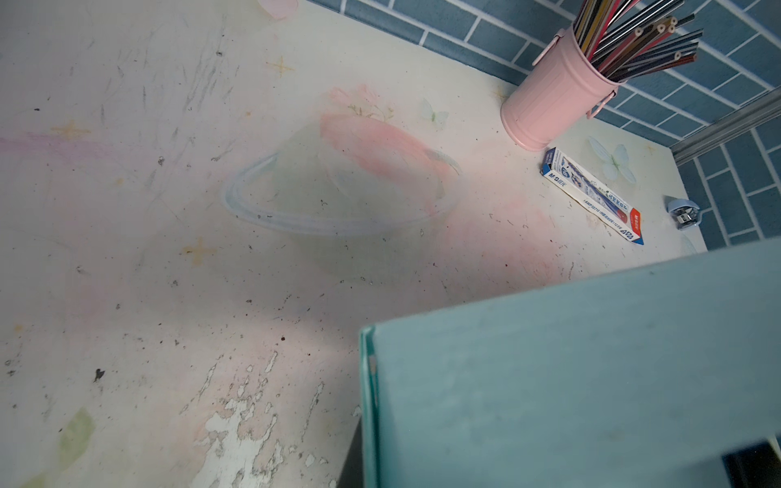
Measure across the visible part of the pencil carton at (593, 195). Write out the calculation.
Physical span: about 19.3 cm
Endpoints: (544, 157), (640, 232)
Span in pixels = sqrt((640 - 544)^2 + (232 - 157)^2) = 122 px
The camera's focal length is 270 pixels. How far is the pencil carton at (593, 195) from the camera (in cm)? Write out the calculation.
Depth = focal length * physical span / span in pixels = 270 * 19.3 / 122 = 42.7 cm
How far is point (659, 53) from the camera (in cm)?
30.8
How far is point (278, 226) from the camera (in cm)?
26.0
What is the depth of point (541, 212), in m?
0.39
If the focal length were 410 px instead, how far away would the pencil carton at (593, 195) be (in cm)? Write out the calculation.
Depth = focal length * physical span / span in pixels = 410 * 19.3 / 122 = 64.9 cm
